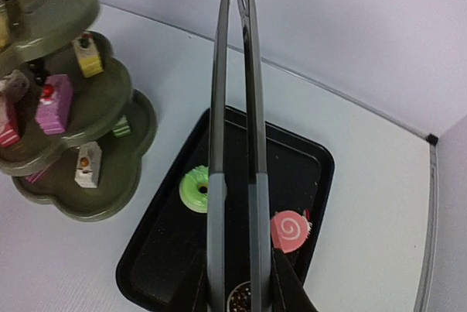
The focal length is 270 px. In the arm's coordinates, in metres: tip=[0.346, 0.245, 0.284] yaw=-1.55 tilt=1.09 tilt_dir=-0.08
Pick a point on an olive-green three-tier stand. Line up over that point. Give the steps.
Olive-green three-tier stand: pixel (59, 6)
Spot straight below the gripper: (240, 262)
Gap right in the image ≈ -0.187 m
Gap up in the image ≈ 0.221 m
Image right, in the arm's axes = (cos(yaw), sin(yaw)) = (cos(-1.55), sin(-1.55)) = (0.021, -1.000)
Image up, in the arm's axes = (-sin(yaw), cos(yaw)) = (1.000, 0.021)
Move = gap right * image right + gap up * image up = -0.187 * (0.021, -1.000) + 0.221 * (1.000, 0.021) = (0.217, 0.192) m
Target = tip + move = (0.346, 0.245) + (0.217, 0.192) = (0.563, 0.437) m
Distance to move = sqrt(0.217^2 + 0.192^2) = 0.290 m
Lined up before moving (within 0.02 m)? 0.290 >= 0.02, so no
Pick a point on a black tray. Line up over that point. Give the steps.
Black tray: pixel (168, 236)
Spot straight below the gripper: (240, 262)
Gap right in the image ≈ -0.054 m
Gap up in the image ≈ 0.065 m
Image right, in the arm's axes = (cos(yaw), sin(yaw)) = (cos(-1.55), sin(-1.55)) = (0.021, -1.000)
Image up, in the arm's axes = (-sin(yaw), cos(yaw)) = (1.000, 0.021)
Move = gap right * image right + gap up * image up = -0.054 * (0.021, -1.000) + 0.065 * (1.000, 0.021) = (0.064, 0.055) m
Target = tip + move = (0.346, 0.245) + (0.064, 0.055) = (0.410, 0.300) m
Distance to move = sqrt(0.064^2 + 0.055^2) = 0.084 m
Lined up before moving (within 0.02 m)? 0.084 >= 0.02, so no
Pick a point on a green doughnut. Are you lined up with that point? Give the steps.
Green doughnut: pixel (193, 191)
Spot straight below the gripper: (240, 262)
Gap right in the image ≈ -0.021 m
Gap up in the image ≈ 0.124 m
Image right, in the arm's axes = (cos(yaw), sin(yaw)) = (cos(-1.55), sin(-1.55)) = (0.021, -1.000)
Image up, in the arm's axes = (-sin(yaw), cos(yaw)) = (1.000, 0.021)
Move = gap right * image right + gap up * image up = -0.021 * (0.021, -1.000) + 0.124 * (1.000, 0.021) = (0.124, 0.024) m
Target = tip + move = (0.346, 0.245) + (0.124, 0.024) = (0.470, 0.269) m
Distance to move = sqrt(0.124^2 + 0.024^2) = 0.126 m
Lined up (within 0.02 m)? 0.126 >= 0.02, so no
